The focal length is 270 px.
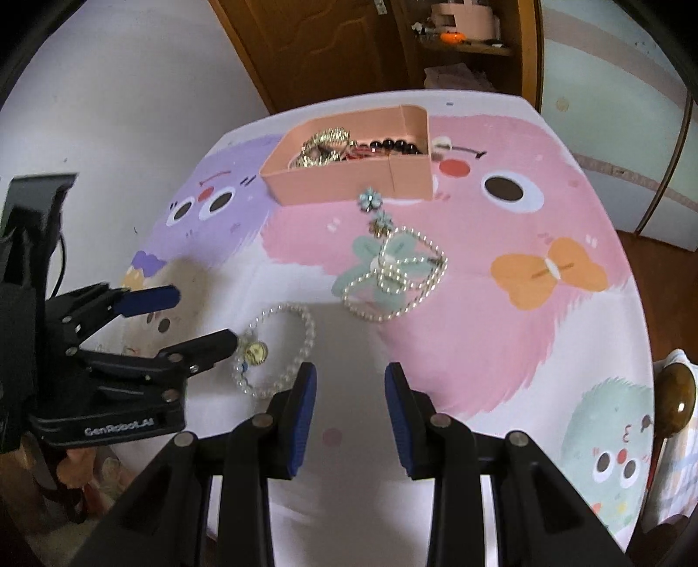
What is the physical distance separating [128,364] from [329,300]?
147 millimetres

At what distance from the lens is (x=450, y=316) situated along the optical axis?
173 mm

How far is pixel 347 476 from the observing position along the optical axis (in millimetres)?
138

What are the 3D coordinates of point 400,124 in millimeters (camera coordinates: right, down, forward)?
(64, -221, 279)

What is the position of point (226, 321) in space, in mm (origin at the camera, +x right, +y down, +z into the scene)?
(-110, 19, 221)

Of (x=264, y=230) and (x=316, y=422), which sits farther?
(x=264, y=230)

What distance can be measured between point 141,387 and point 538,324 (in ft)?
0.758

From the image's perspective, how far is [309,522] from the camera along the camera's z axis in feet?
0.412

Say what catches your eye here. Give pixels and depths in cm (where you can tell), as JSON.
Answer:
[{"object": "gold charm", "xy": [255, 350], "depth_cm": 19.7}, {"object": "pearl necklace", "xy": [392, 275]}, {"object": "pink box", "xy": [349, 185], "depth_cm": 23.8}, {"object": "wooden spoon", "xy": [674, 393]}, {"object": "pastel cartoon cloth", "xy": [524, 305], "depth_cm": 16.0}]

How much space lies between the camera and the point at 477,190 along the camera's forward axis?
22.4 cm

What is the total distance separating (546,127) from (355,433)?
0.463 m

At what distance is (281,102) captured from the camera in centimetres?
124.7

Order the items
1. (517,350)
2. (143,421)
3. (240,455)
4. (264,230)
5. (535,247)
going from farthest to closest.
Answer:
(264,230), (535,247), (517,350), (143,421), (240,455)

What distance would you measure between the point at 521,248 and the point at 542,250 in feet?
0.063

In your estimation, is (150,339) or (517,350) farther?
(150,339)

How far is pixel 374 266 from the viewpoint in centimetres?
20.8

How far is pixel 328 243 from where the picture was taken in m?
0.234

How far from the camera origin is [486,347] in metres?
0.155
